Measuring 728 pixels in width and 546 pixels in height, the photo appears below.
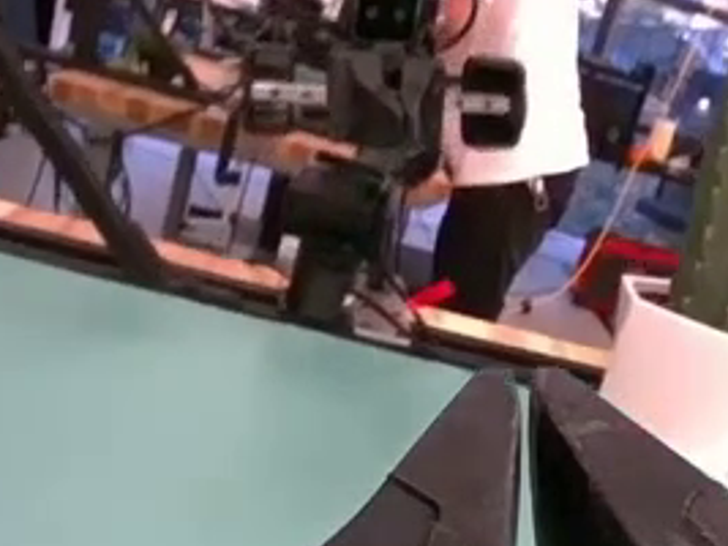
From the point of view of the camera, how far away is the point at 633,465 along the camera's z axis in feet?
0.250

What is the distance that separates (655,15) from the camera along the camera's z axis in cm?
346.4

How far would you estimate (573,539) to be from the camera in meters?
0.080

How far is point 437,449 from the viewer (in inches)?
3.20

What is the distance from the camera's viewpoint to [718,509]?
0.068 meters
